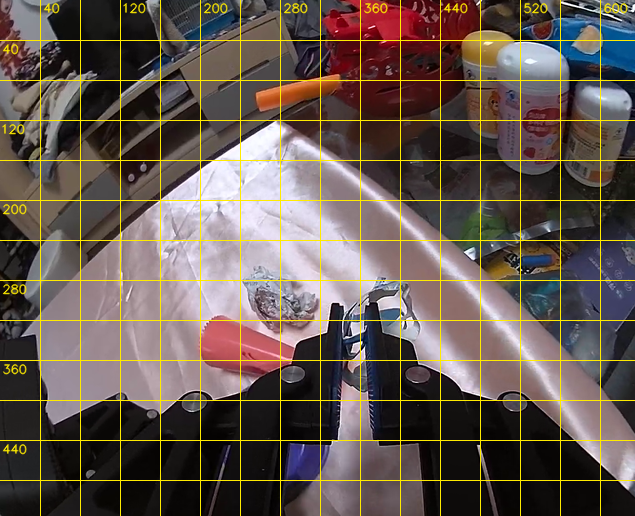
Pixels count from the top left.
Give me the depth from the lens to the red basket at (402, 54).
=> ~0.227 meters
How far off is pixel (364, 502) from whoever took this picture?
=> ~0.131 meters
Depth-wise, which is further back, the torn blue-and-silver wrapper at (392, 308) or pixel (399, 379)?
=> the torn blue-and-silver wrapper at (392, 308)
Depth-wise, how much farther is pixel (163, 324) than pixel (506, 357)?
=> ~0.126 meters
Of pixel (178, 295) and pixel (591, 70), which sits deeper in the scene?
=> pixel (178, 295)
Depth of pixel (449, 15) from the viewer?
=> ~0.199 meters
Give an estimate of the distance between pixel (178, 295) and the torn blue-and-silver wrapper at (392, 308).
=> ~0.222 meters
